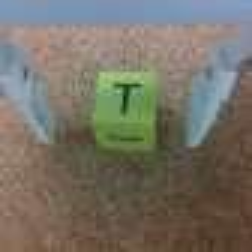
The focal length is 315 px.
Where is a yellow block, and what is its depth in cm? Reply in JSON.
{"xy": [127, 115], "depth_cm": 16.6}
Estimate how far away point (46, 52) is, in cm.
23.6
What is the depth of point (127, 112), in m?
0.167
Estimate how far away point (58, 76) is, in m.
0.225
